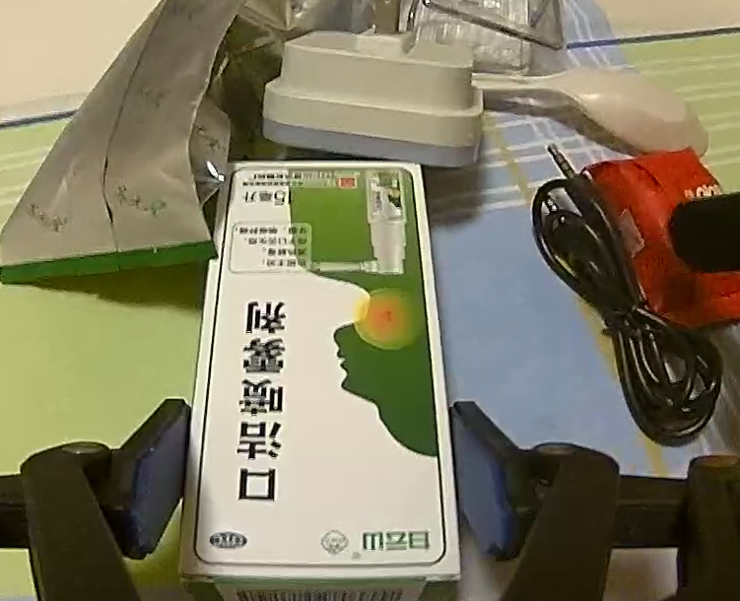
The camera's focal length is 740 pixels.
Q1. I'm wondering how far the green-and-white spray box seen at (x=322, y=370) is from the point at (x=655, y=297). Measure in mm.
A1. 103

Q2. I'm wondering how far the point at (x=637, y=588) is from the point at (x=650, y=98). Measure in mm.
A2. 164

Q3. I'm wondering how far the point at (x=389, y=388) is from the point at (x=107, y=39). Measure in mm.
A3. 197

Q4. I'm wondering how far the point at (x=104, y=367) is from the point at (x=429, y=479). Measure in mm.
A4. 98

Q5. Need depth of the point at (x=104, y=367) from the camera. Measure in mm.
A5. 191

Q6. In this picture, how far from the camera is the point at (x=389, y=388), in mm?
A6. 152

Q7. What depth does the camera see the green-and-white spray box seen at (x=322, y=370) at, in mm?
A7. 153

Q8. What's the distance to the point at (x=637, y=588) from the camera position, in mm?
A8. 159

